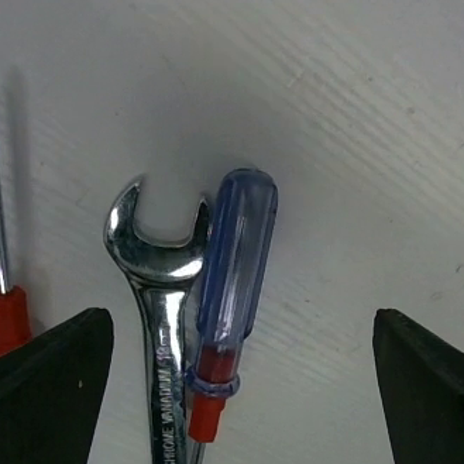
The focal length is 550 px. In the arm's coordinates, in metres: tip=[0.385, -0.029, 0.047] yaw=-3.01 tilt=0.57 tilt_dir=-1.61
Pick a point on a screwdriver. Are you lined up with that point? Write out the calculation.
Screwdriver: pixel (247, 195)
Spot straight below the gripper: (232, 272)
Offset right in the picture: about 0.006 m
Offset up in the picture: about 0.027 m
Picture right, in the arm's axes = (cos(yaw), sin(yaw)) = (cos(-3.01), sin(-3.01)) = (-0.991, -0.131)
Picture up, in the arm's axes = (-sin(yaw), cos(yaw)) = (0.131, -0.991)
Move = offset right * picture right + offset up * picture up = 0.006 * (-0.991, -0.131) + 0.027 * (0.131, -0.991) = (-0.002, -0.028) m
New position = tip + move = (0.385, -0.029) + (-0.002, -0.028) = (0.383, -0.057) m
Length of the move = sqrt((-0.002)^2 + (-0.028)^2) = 0.028 m
Lined up (within 0.02 m)? 0.028 >= 0.02, so no
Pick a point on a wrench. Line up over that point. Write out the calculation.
Wrench: pixel (160, 271)
Spot straight below the gripper: (232, 272)
Offset right in the picture: about -0.025 m
Offset up in the picture: about -0.002 m
Picture right, in the arm's axes = (cos(yaw), sin(yaw)) = (cos(-3.01), sin(-3.01)) = (-0.991, -0.131)
Picture up, in the arm's axes = (-sin(yaw), cos(yaw)) = (0.131, -0.991)
Move = offset right * picture right + offset up * picture up = -0.025 * (-0.991, -0.131) + (-0.002) * (0.131, -0.991) = (0.025, 0.005) m
New position = tip + move = (0.385, -0.029) + (0.025, 0.005) = (0.410, -0.024) m
Length of the move = sqrt(0.025^2 + 0.005^2) = 0.025 m
Lined up to begin with (within 0.02 m)? 0.025 >= 0.02, so no
